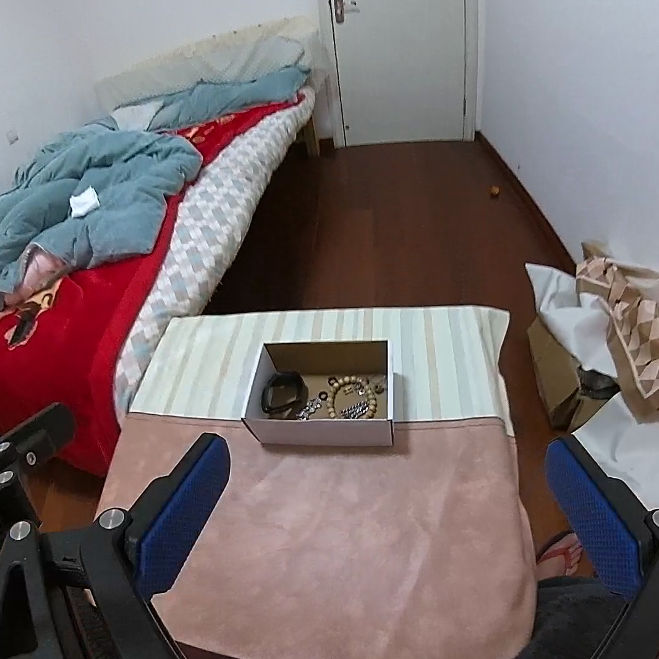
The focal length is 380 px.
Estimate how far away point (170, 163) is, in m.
0.886
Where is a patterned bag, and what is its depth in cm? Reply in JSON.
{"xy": [648, 335], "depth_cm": 71.3}
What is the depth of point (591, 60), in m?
0.837
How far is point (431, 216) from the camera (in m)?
1.663
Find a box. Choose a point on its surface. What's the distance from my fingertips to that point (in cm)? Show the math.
Where the fingertips would meet: pixel (389, 433), depth ≈ 12.9 cm
Box: pixel (319, 361), depth ≈ 53.0 cm
Ahead = object depth - fingertip depth = 53.0 - 12.9 = 40.1 cm
Right of the fingertips ≈ -9.6 cm
Down from the fingertips ≈ 1.0 cm
Distance = √(ahead² + right² + down²) = √(40.1² + (-9.6)² + 1.0²) = 41.2 cm
